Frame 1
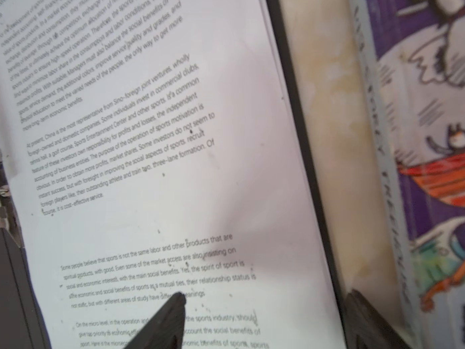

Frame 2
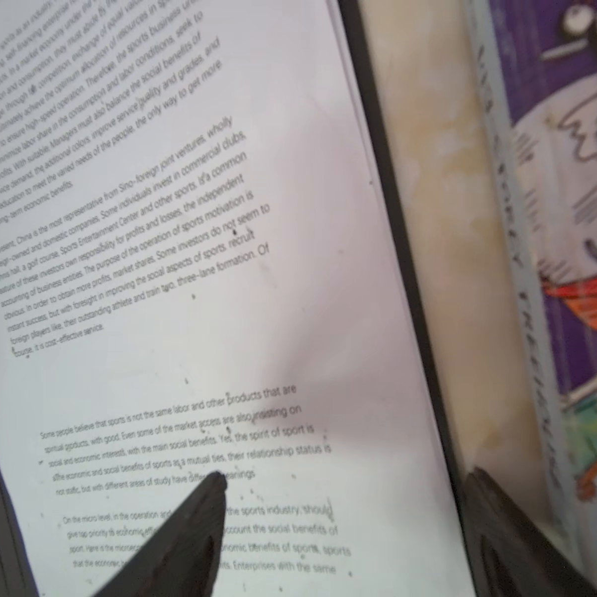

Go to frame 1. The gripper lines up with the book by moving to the left.
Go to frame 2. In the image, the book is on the left.
